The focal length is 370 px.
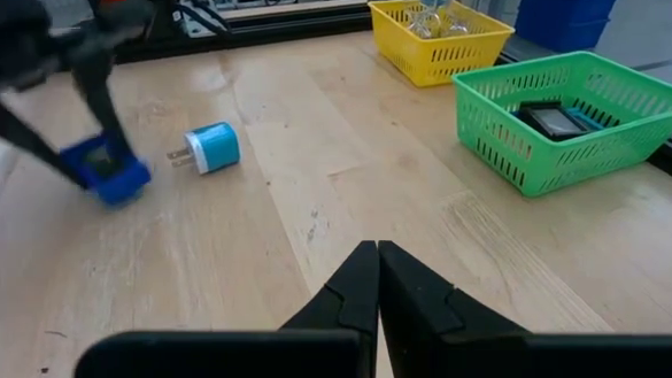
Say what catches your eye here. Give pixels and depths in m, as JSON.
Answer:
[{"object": "light blue plug adapter", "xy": [214, 147], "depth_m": 0.286}]

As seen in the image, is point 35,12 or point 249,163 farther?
point 249,163

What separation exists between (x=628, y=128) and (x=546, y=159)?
61 millimetres

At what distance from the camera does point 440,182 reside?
288 mm

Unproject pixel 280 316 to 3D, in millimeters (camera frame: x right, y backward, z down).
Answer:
(-30, -201, 69)

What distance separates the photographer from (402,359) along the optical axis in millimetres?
77

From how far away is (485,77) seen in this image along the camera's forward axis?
1.020ft

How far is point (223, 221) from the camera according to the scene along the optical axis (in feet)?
0.845

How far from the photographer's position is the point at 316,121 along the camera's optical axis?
1.184 feet

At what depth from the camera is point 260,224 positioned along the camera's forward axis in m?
0.254

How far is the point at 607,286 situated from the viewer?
0.212m

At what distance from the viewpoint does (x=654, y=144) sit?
279 mm

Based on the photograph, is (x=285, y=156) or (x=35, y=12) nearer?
(x=35, y=12)

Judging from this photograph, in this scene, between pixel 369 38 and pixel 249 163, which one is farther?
pixel 369 38

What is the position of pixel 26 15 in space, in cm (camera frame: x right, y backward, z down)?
(-17.9, -21.8, -10.0)

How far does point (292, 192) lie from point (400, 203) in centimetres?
8.0

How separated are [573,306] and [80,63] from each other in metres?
0.331

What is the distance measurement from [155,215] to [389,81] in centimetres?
28.8
